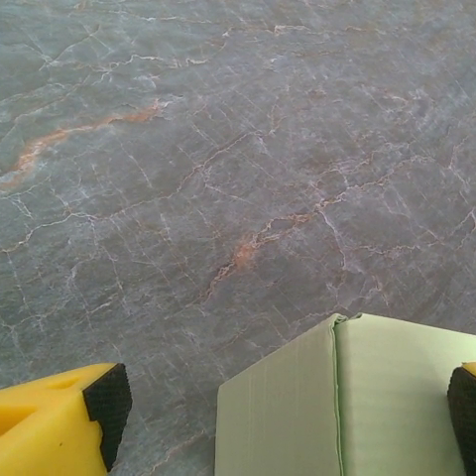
In the photo, the nearly formed paper box at pixel (349, 401) is found to the right of the gripper.
